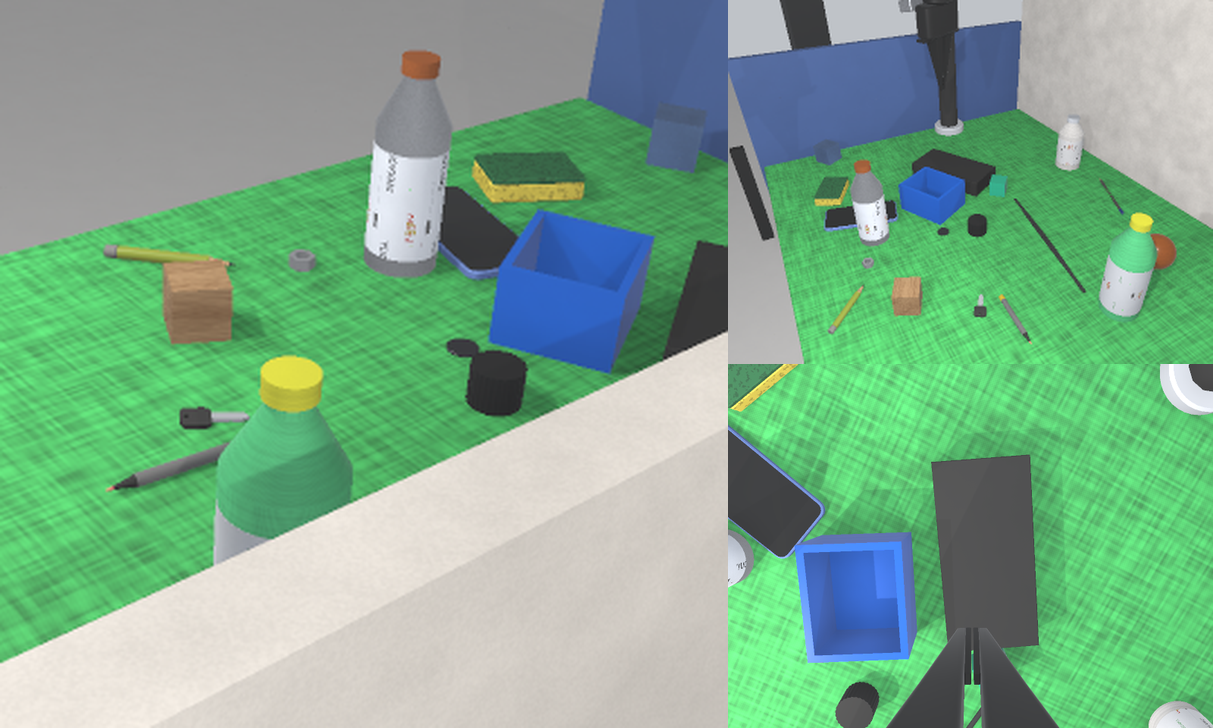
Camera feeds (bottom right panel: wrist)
Not the pixel distance, the real one: how far is the box seen at [987, 547] from the phone seen at [767, 499]? Tell me briefly.
Answer: Approximately 23.2 centimeters.
Not the pixel distance, the real one: how far is the spot at [891, 598] from the bin seen at [857, 597]? Tell me briefly.
Answer: Approximately 3.6 centimeters.
Not the pixel distance, the real one: how far is the spot at [753, 382] from the cap seen at [857, 706]? Tell me briefly.
Answer: Approximately 34.0 centimeters.
Not the pixel distance, the real one: how far is the spot at [1008, 468] from the spot at [798, 403]? Tell me briefly.
Answer: Approximately 22.2 centimeters.
Not the pixel distance, the real one: how far is the spot at [872, 446] from the spot at [1058, 380]? Tell me briefly.
Answer: Approximately 20.1 centimeters.
Find the distance between the cap seen at [857, 706] and the camera. Answer in a sentence.
Answer: It's 40.1 centimeters away.
How far from the camera would you say the bin seen at [857, 597] is? Tell me briefly.
Answer: Close to 40.9 centimeters.
